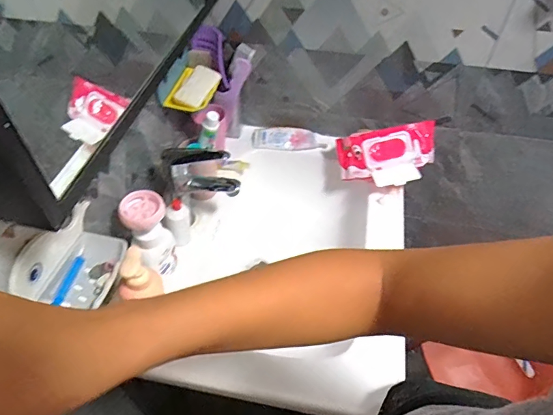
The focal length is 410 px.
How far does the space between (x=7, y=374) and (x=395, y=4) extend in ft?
2.462

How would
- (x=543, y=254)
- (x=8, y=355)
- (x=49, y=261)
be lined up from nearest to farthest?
(x=8, y=355) < (x=543, y=254) < (x=49, y=261)

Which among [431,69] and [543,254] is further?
[431,69]

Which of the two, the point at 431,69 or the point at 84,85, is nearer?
the point at 431,69

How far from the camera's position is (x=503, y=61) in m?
0.746

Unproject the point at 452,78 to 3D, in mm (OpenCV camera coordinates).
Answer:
(336, -246, 792)

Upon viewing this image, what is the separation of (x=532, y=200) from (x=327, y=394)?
2.294 feet

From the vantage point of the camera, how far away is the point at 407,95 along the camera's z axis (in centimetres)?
84.1

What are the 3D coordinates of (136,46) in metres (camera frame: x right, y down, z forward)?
(-0.298, -0.341, 0.880)

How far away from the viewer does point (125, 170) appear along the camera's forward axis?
672 millimetres

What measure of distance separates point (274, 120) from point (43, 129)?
57.4 cm

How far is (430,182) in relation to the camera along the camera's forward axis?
97.8cm

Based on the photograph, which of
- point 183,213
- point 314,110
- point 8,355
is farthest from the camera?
point 314,110

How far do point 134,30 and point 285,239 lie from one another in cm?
53.4

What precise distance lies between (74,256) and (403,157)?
0.608 m

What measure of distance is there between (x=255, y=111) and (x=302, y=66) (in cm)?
15.4

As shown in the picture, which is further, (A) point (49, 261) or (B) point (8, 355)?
(A) point (49, 261)

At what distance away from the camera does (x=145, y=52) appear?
0.886 metres

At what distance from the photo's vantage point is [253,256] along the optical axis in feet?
2.925

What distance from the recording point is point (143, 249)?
63.7 cm

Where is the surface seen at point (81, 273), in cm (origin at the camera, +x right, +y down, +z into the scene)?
(-25.1, 8.5, 53.3)

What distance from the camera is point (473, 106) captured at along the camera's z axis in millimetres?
820

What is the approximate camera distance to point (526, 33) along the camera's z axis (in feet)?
2.314
